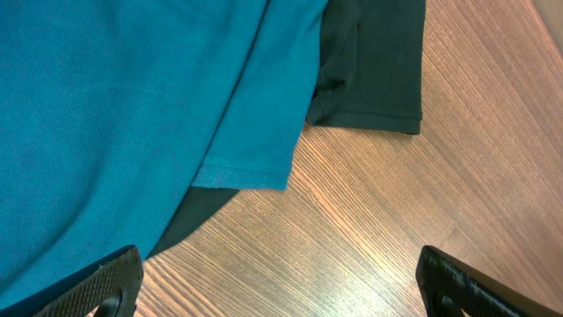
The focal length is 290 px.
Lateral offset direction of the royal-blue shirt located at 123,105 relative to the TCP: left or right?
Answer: left
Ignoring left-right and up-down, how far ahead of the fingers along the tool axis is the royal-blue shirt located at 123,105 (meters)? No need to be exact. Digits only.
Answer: 0.11
